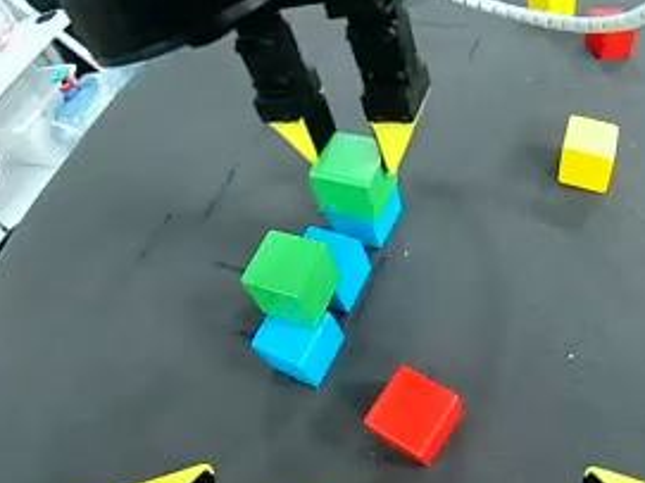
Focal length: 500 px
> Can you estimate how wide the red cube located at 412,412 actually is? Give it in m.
I'd put it at 0.033 meters.
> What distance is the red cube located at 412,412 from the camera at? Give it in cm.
20.5 centimeters, roughly.
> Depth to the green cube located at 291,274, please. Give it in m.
Looks like 0.213 meters.
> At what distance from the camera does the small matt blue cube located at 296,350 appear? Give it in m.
0.226 meters from the camera.
